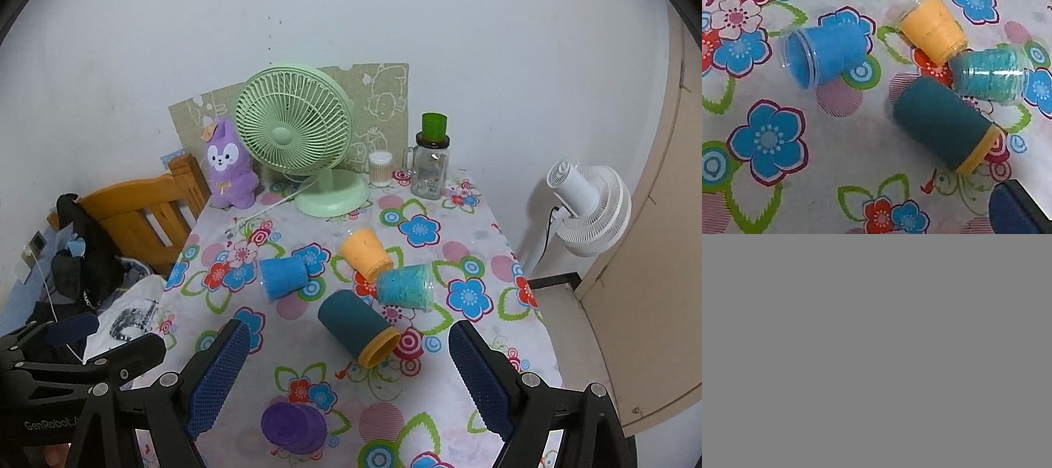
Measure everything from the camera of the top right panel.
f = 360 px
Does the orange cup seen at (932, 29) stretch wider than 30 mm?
yes
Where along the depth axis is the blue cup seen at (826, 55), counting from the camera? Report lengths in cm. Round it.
I'd say 37 cm.
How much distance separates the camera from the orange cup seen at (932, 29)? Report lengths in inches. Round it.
Close to 16 in.
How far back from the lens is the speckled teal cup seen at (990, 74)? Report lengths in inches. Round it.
Looks like 15 in.
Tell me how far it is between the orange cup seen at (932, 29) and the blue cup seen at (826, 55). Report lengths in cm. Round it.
Straight line: 14 cm.
